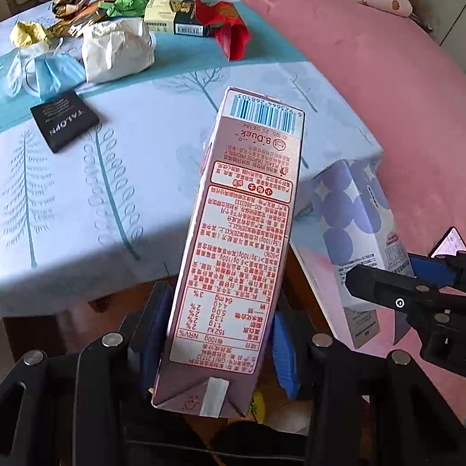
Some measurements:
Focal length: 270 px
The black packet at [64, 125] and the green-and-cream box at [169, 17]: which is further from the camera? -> The green-and-cream box.
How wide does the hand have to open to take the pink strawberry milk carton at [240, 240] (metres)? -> Approx. 0.038 m.
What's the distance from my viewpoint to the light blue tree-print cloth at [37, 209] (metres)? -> Approx. 0.213 m.
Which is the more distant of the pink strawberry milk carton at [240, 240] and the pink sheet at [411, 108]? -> The pink sheet.
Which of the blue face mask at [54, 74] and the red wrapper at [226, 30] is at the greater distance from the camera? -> The red wrapper.
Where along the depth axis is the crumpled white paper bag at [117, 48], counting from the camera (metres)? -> Approx. 0.243 m.
